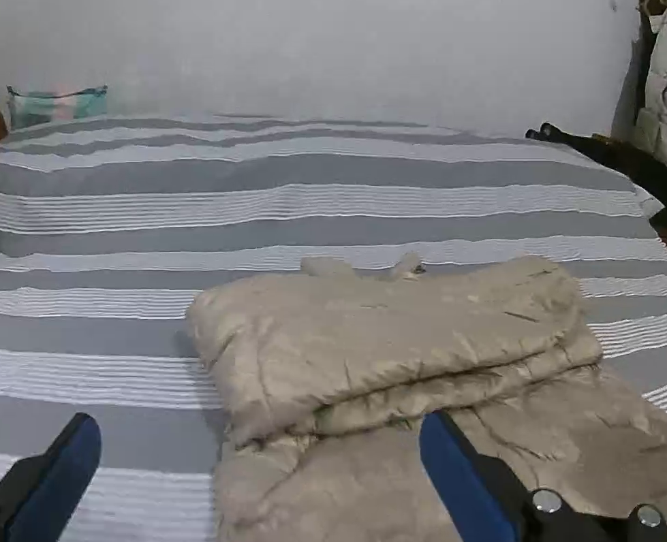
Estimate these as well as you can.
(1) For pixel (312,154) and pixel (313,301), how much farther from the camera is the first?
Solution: Approximately 59.0 cm.
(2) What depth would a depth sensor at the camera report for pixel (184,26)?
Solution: It's 127.2 cm away.
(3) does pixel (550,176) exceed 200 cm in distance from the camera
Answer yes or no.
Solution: no
